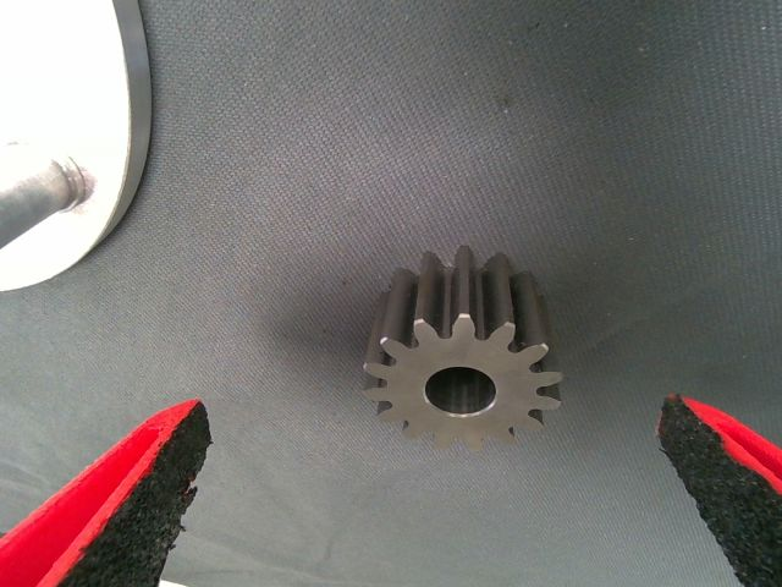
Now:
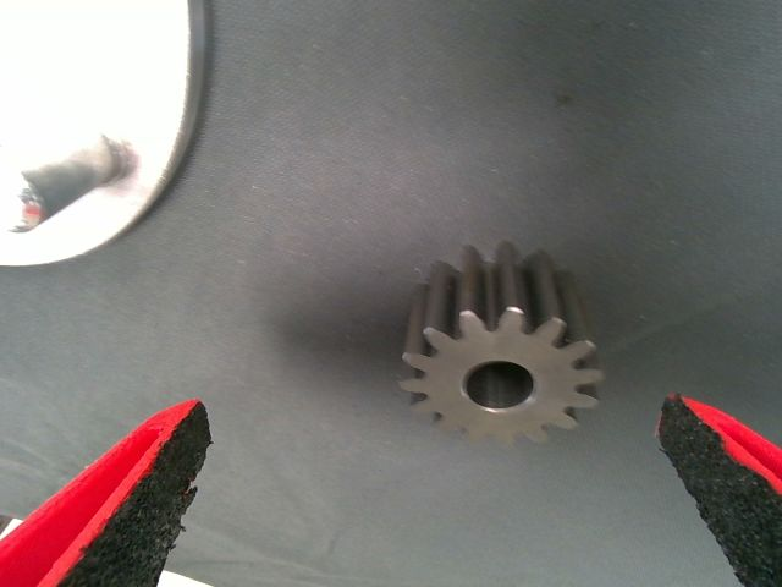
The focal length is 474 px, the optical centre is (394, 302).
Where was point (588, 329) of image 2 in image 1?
[548, 331]
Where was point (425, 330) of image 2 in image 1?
[382, 340]
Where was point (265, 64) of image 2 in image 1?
[210, 84]
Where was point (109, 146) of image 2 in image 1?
[62, 172]
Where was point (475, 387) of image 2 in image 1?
[440, 392]
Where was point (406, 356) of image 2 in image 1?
[366, 366]
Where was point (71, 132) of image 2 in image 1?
[25, 161]
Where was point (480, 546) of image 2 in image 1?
[473, 546]
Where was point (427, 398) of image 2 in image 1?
[391, 405]
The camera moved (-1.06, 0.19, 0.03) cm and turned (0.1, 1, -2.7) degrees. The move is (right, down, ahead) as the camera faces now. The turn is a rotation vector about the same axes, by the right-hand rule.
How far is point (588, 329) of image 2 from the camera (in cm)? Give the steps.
Same point in image 1: (548, 331)
Lens distortion: small
With the camera's turn undone = (548, 331) rotated by (-0.1, -1, 2.7) degrees = (537, 339)
Parallax in x = 537 - 588 = -51 px
Pixels from centre = 537 - 394 = 143 px
Depth = (focal length * move right - pixels from centre * move ahead) / parallax = (474 * (-1.06) - 143 * 0.03) / (-51) = (-502.44 - 4.29) / (-51) = -506.73 / (-51) = 9.9 cm
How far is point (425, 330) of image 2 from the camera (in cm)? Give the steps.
Same point in image 1: (382, 340)
Lens distortion: small
With the camera's turn undone = (382, 340) rotated by (-0.1, -1, 2.7) degrees = (372, 340)
Parallax in x = 372 - 425 = -53 px
Pixels from centre = 372 - 394 = -22 px
Depth = (focal length * move right - pixels from centre * move ahead) / parallax = (474 * (-1.06) - (-22) * 0.03) / (-53) = (-502.44 - (-0.66)) / (-53) = -501.78 / (-53) = 9.5 cm
